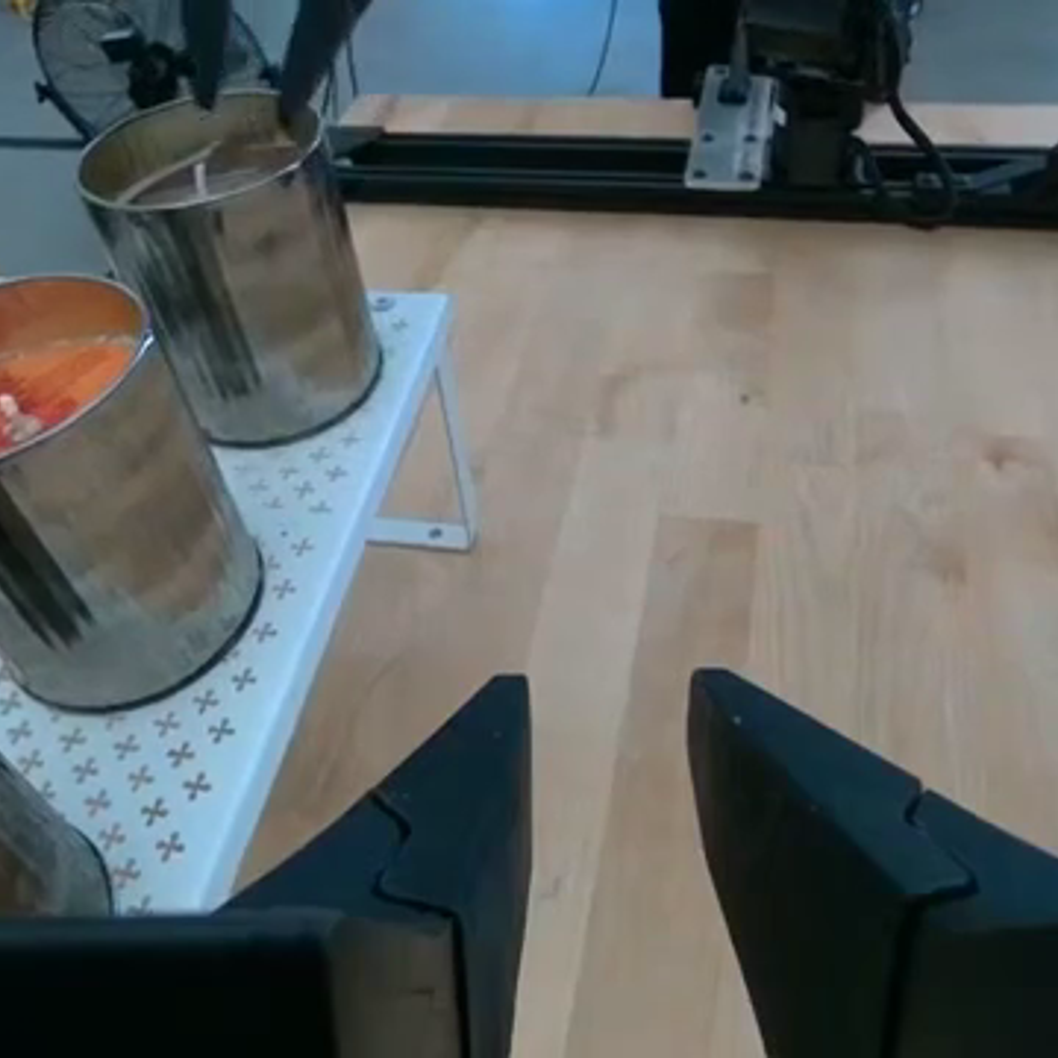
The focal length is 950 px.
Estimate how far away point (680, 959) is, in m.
0.331
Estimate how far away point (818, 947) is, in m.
0.072
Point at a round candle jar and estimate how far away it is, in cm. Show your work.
Position in the image: (265, 365)
Opposite edges: (186, 102), (274, 441)
Span in pixels = sqrt((274 - 186)^2 + (441 - 102)^2) = 350 px
Real span ≈ 10.6 cm
Depth = focal length * real span / span in pixels = 950 * 10.6 / 350 = 28.8 cm
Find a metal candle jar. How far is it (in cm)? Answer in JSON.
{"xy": [72, 527], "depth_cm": 21.1}
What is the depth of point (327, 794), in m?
0.385
